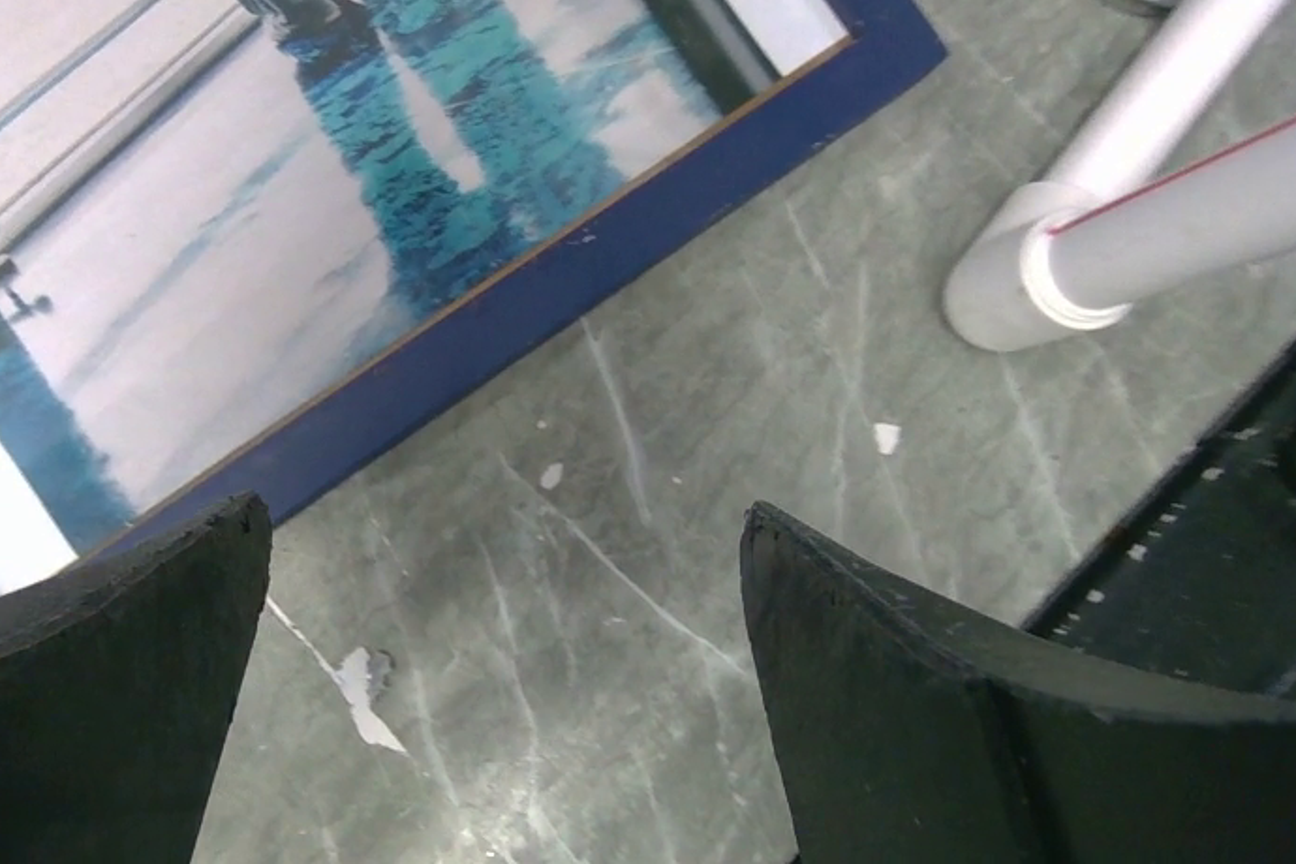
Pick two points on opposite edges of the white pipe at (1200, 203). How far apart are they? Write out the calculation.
Real size ≈ 2.3 cm
Edges: (1185, 169), (1230, 266)
Apparent size = √((1230 − 1185)² + (266 − 169)²) = 107 px
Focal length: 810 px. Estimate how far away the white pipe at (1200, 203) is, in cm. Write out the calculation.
Depth = focal length × real size ÷ apparent size = 810 × 2.3 ÷ 107 = 17.4 cm
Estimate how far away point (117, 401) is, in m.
0.221
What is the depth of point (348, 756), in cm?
22.9
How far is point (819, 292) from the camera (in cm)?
25.6
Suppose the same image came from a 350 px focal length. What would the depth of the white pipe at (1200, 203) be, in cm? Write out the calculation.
Depth = focal length × real size ÷ apparent size = 350 × 2.3 ÷ 107 = 7.5 cm
